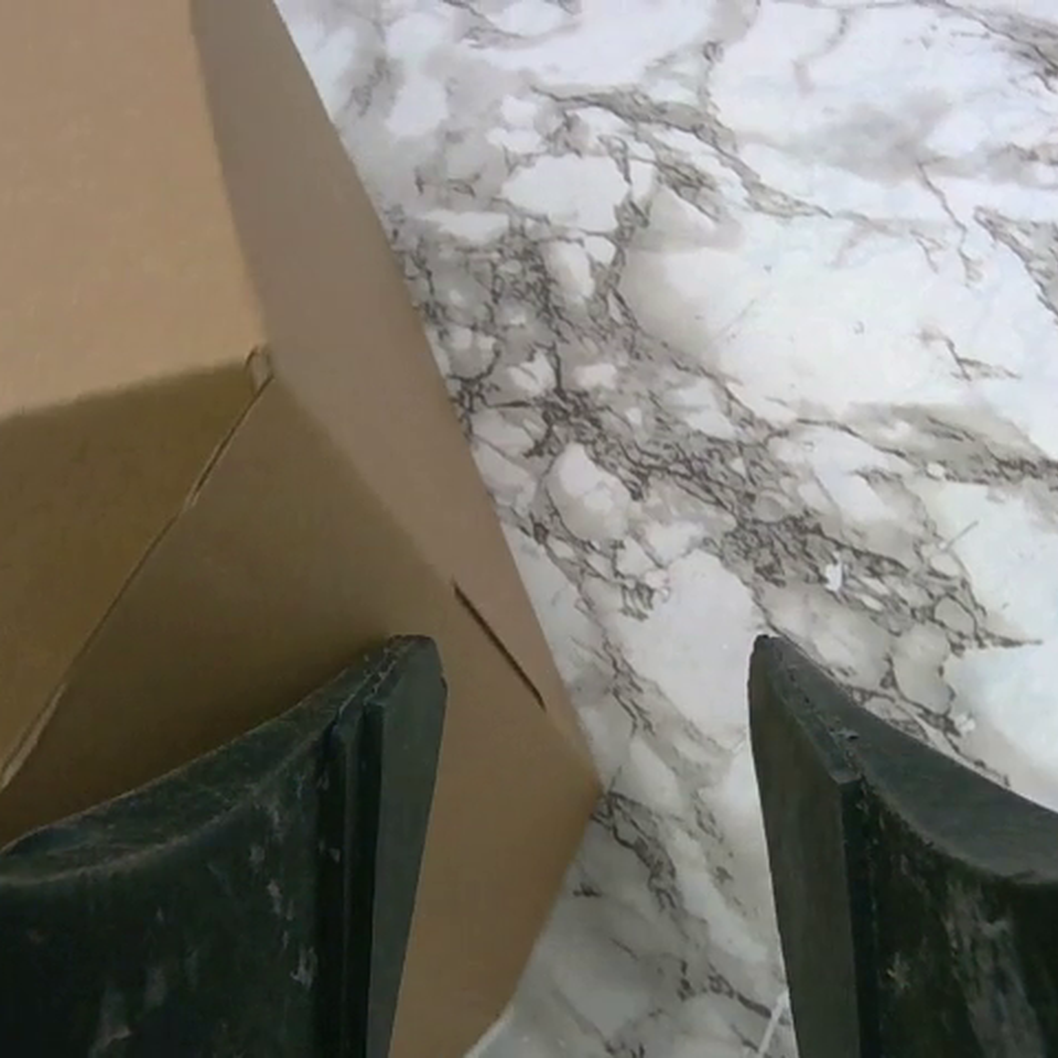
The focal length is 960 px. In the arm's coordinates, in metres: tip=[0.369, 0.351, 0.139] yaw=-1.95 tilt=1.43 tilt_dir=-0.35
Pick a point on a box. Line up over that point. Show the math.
Box: at (91, 472)
Going straight down, the gripper lands at: (696, 847)
Gap right in the image ≈ -0.041 m
Gap up in the image ≈ -0.001 m
Image right, in the arm's axes = (cos(yaw), sin(yaw)) = (cos(-1.95), sin(-1.95)) = (-0.370, -0.929)
Image up, in the arm's axes = (-sin(yaw), cos(yaw)) = (0.929, -0.370)
Move = gap right × image right + gap up × image up = -0.041 × (-0.370, -0.929) + (-0.001) × (0.929, -0.370) = (0.014, 0.038) m
Target = tip + move = (0.369, 0.351) + (0.014, 0.038) = (0.383, 0.389) m
Length of the move = √(0.014² + 0.038²) = 0.040 m
Lined up before moving (within 0.02 m)? 0.040 ≥ 0.02, so no
